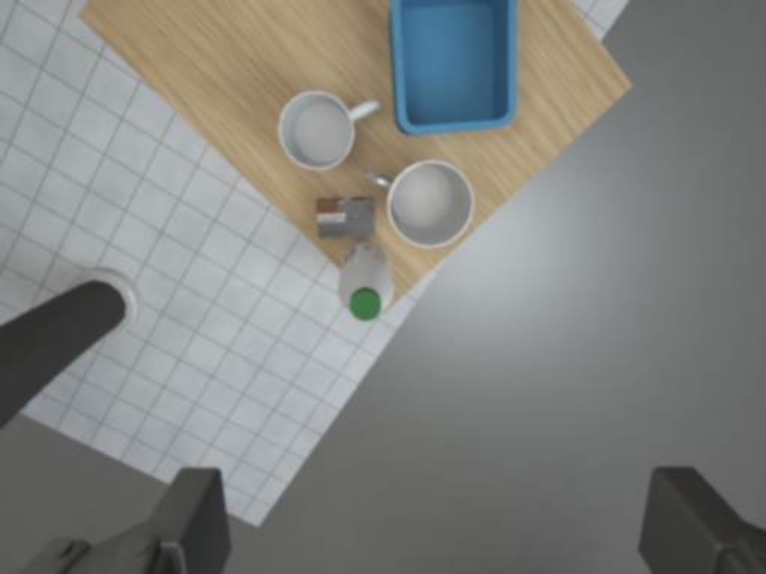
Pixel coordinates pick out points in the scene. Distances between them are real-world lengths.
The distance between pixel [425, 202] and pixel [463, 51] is 0.174 meters.
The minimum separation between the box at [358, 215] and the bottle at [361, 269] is 0.009 meters.
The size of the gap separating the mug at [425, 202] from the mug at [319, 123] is 0.026 meters.
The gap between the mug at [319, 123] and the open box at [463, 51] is 0.018 meters.
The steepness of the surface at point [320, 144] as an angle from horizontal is 0°.
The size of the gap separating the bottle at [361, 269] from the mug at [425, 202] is 0.035 meters.
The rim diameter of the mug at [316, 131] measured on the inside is 0.073 meters.
